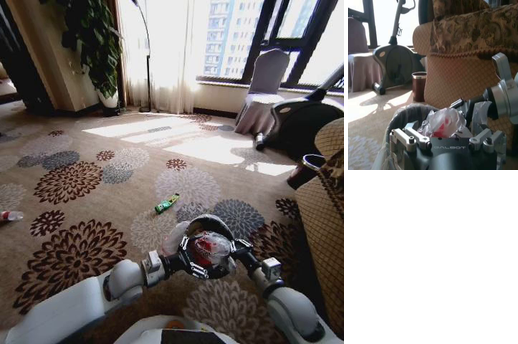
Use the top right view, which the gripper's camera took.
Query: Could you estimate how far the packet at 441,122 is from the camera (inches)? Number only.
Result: 10.2
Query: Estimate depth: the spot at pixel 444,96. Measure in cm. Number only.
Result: 105.7
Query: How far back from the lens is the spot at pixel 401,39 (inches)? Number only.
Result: 119.2
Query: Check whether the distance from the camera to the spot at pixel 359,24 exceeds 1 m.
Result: yes
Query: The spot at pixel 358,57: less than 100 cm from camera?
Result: no
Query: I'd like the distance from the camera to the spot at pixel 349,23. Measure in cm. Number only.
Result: 221.0
